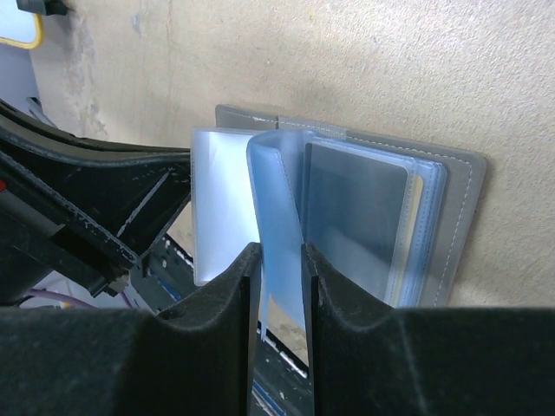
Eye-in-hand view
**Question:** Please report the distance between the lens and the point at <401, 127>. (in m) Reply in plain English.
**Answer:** The estimated depth of the point at <401, 127> from the camera is 0.141 m.

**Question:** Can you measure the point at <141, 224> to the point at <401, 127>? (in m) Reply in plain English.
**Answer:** A string stretched from the point at <141, 224> to the point at <401, 127> would measure 0.149 m.

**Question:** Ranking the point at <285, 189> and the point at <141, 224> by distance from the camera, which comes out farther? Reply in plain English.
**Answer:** Depth comparison of the point at <285, 189> and the point at <141, 224>: the farther is the point at <141, 224>.

